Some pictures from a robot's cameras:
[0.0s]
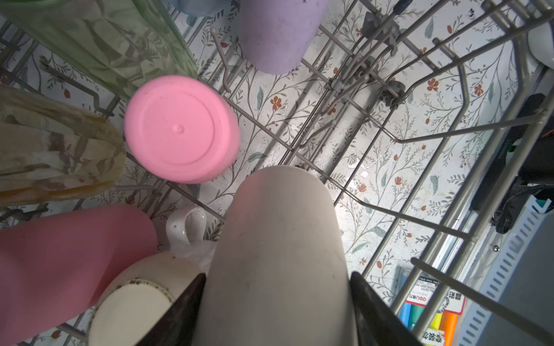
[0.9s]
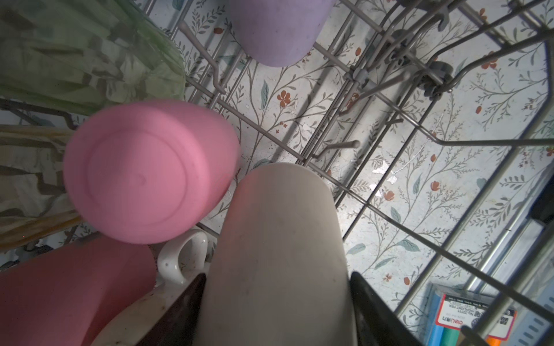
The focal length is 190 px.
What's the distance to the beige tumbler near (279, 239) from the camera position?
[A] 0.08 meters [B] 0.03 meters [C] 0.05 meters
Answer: A
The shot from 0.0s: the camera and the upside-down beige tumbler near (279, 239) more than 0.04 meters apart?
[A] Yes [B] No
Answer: A
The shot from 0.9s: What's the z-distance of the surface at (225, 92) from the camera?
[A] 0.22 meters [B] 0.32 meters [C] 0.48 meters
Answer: A
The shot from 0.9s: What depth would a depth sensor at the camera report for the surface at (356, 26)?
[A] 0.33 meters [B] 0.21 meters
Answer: B
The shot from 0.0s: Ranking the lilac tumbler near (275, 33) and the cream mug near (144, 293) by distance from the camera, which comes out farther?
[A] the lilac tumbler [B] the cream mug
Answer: A
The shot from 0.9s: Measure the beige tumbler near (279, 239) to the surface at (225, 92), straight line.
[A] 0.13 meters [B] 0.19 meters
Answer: B
